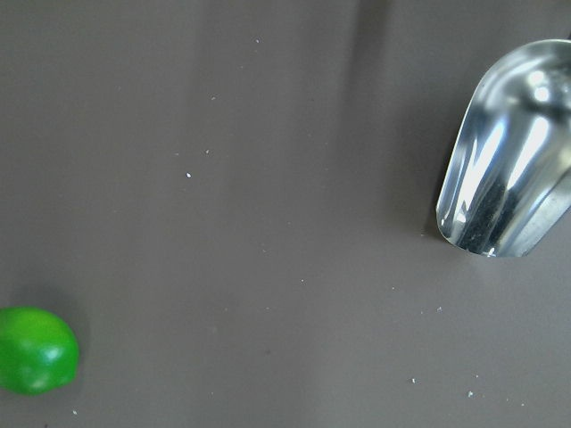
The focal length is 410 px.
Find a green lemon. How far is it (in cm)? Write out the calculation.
Location: (35, 350)
Edge pixels: (39, 308), (39, 393)
Span in the image = 393 - 308 = 85 px
Actual span ~ 5.7 cm
Distance = focal length * actual span / span in the image = 410 * 5.7 / 85 = 27.5 cm
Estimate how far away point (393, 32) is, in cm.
31.7
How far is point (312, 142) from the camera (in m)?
0.315
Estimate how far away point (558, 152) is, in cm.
27.5
